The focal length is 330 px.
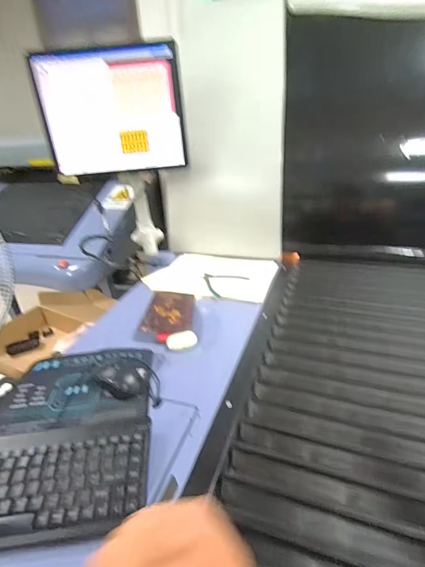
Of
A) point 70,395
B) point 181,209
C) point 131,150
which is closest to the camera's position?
point 70,395

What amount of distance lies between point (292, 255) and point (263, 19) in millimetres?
705

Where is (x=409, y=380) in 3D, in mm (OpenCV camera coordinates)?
(338, 166, 573)

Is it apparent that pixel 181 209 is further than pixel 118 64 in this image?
Yes

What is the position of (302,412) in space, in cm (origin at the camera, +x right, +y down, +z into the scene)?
(14.4, 20.7, 53.4)

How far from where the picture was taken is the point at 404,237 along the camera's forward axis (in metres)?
1.731

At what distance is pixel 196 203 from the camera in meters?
1.012

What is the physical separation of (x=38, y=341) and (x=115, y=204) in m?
0.871

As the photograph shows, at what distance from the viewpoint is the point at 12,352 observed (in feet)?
3.711

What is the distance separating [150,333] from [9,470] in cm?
36.6

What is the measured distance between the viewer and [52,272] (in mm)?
1758

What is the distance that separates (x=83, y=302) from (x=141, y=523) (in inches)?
60.38

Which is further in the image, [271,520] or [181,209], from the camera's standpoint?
[181,209]

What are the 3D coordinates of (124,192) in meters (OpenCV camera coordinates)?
(-0.476, -0.491, 1.801)

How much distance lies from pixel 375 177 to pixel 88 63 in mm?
1475

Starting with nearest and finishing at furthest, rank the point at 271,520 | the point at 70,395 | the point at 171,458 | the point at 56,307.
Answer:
the point at 271,520 < the point at 171,458 < the point at 70,395 < the point at 56,307

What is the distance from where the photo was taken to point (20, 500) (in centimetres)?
40.4

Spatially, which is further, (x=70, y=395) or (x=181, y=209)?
(x=181, y=209)

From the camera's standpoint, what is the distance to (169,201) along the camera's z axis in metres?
1.060

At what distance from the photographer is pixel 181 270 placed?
38.98 inches

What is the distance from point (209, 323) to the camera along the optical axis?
0.768 m

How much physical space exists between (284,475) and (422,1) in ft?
4.330

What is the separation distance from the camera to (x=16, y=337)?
4.045 feet
